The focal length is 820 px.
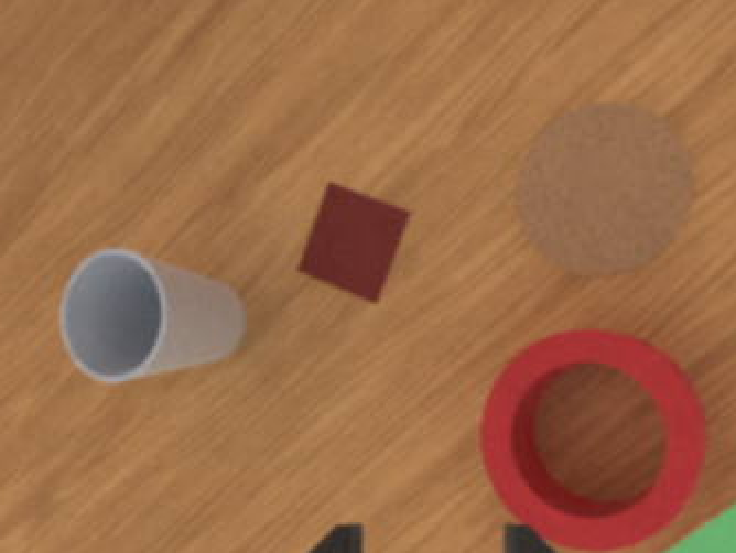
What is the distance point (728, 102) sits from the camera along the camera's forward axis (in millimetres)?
418

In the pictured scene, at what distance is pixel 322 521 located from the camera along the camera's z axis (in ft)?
1.635

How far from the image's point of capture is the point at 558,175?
450 mm

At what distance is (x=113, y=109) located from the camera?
597mm

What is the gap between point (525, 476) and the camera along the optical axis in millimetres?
405

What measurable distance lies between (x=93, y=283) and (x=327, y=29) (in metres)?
0.211

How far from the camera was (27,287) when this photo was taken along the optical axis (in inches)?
24.35

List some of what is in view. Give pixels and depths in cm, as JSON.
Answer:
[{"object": "cup", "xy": [128, 316], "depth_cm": 51.8}, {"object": "tile", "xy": [353, 243], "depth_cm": 50.3}]

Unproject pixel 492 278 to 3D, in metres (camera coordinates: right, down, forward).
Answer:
(0.072, 0.001, 0.465)

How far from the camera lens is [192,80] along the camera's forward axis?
569mm

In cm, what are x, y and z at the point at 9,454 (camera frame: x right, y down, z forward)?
(-26.3, 13.2, 61.3)

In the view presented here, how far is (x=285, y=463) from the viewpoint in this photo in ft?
1.683
